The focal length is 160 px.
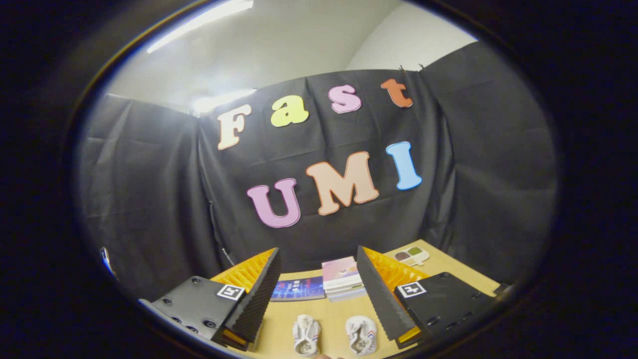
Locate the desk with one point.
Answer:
[448,269]

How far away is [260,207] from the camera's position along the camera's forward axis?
92.3 centimetres

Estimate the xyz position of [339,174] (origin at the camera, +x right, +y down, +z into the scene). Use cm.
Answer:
(9.2, -7.3, 90.1)

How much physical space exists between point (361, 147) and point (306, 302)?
0.95 metres

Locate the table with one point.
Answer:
[328, 309]

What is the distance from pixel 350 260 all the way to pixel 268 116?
1050mm

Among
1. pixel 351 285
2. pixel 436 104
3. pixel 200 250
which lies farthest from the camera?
pixel 436 104

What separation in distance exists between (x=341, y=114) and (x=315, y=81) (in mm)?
374

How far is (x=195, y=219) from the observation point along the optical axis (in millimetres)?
755

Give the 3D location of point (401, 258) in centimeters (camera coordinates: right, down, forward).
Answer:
(39.7, 42.0, 67.7)

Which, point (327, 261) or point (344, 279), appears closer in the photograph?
point (344, 279)

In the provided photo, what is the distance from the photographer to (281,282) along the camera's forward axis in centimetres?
66.7

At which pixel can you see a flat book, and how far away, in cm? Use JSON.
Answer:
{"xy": [298, 289], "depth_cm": 59.3}

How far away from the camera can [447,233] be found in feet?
2.78

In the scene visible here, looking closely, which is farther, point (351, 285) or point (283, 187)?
point (283, 187)

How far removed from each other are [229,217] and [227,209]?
0.06 m

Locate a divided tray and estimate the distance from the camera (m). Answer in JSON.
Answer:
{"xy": [411, 257], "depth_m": 0.660}

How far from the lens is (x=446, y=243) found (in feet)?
2.78

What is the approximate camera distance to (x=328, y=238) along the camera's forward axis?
35.86 inches

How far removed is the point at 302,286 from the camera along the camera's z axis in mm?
617

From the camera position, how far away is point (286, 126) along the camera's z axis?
911mm
